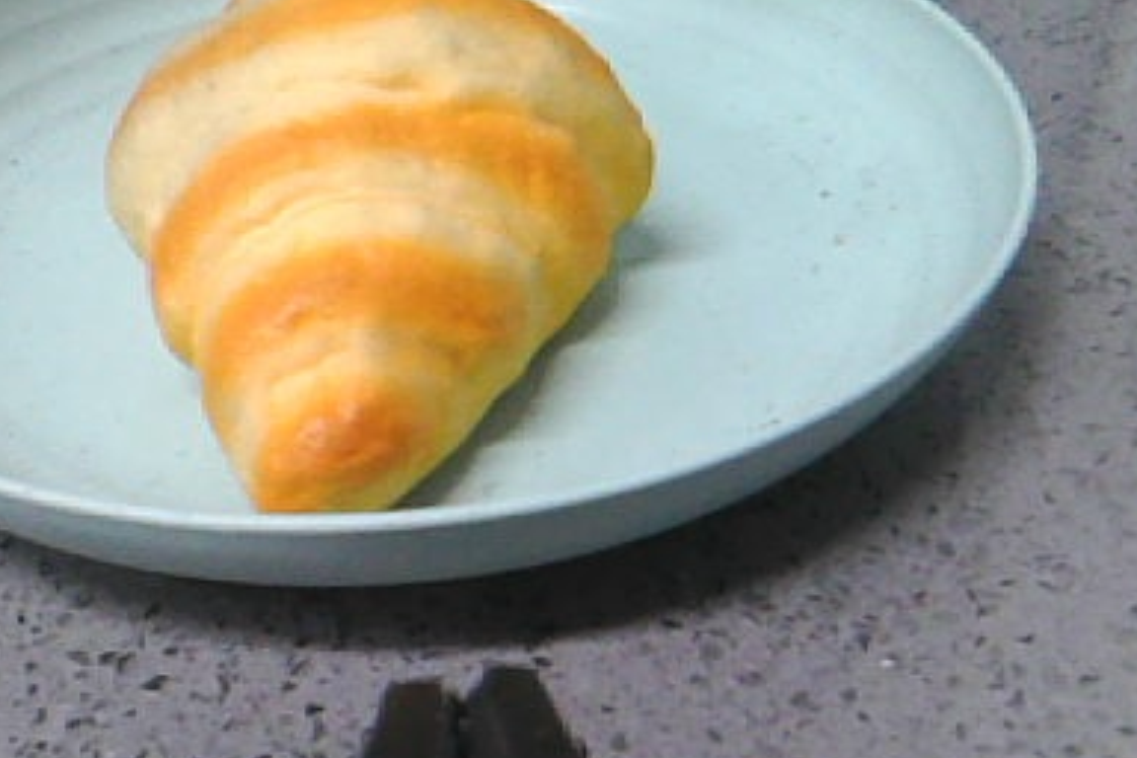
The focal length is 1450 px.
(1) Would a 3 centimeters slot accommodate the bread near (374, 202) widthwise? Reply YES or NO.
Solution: NO
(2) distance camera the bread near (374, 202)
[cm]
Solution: Roughly 19.4 centimeters
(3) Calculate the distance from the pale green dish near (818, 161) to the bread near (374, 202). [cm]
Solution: Roughly 10.2 centimeters
